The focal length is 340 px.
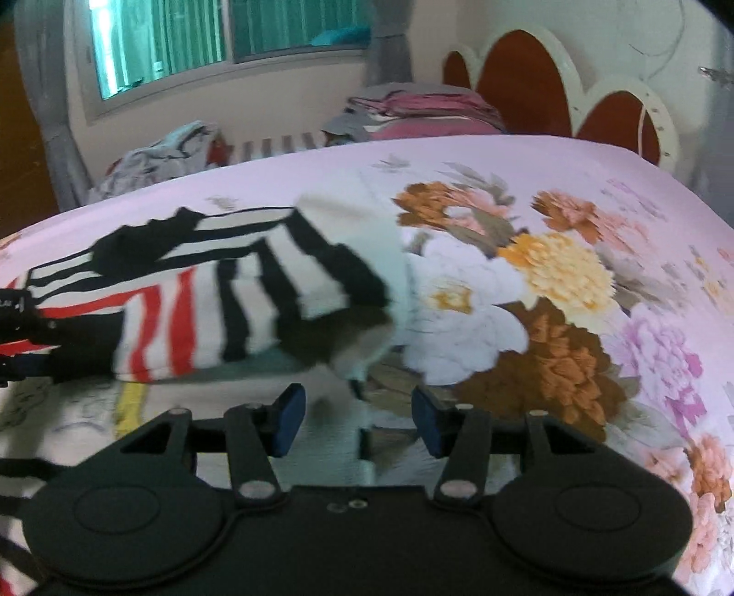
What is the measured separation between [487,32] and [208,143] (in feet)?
4.724

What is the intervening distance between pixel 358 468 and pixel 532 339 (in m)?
0.149

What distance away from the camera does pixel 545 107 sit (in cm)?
93.6

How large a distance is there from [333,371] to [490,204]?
0.278 meters

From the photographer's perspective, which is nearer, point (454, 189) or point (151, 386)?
point (151, 386)

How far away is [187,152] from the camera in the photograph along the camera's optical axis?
1201 mm

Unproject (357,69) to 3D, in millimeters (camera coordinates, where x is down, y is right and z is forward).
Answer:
(-1325, -20, 1520)

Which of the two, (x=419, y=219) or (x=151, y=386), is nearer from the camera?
(x=151, y=386)

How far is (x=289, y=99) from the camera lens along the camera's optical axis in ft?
5.046

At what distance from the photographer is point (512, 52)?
96.6 centimetres

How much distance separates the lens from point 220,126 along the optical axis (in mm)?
1525

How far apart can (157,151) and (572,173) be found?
56.79 inches

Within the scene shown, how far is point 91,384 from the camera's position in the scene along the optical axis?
190 mm

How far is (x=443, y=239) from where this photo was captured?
0.308m

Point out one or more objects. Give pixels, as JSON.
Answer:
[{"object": "sleeve", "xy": [257, 302]}, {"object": "window", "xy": [183, 41]}]

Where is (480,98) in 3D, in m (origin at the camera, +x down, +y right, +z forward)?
(-0.756, 0.420, 0.976)

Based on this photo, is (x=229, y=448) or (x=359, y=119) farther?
(x=359, y=119)

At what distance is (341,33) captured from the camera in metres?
1.455
